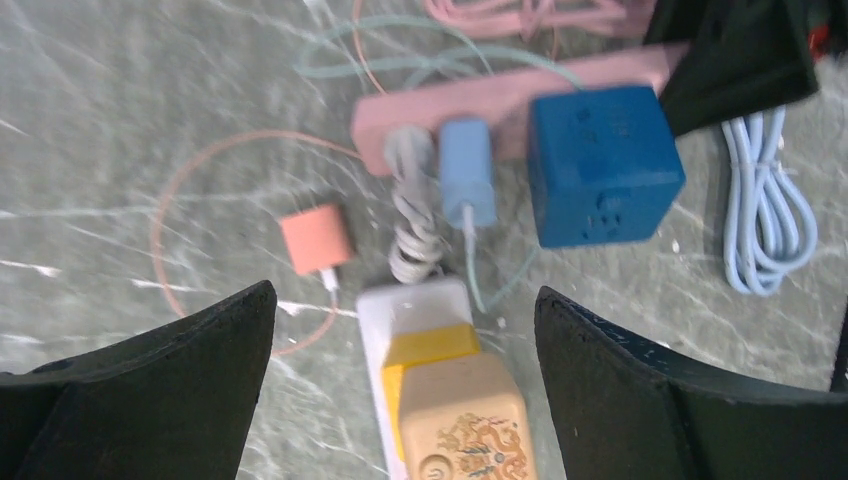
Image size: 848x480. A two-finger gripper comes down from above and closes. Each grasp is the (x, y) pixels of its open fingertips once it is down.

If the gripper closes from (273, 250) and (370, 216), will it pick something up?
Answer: Yes

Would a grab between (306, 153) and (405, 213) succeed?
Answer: No

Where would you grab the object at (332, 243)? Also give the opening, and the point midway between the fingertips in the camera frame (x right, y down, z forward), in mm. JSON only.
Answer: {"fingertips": [[283, 250], [362, 226]], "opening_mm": 63, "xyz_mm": [-75, -3, 323]}

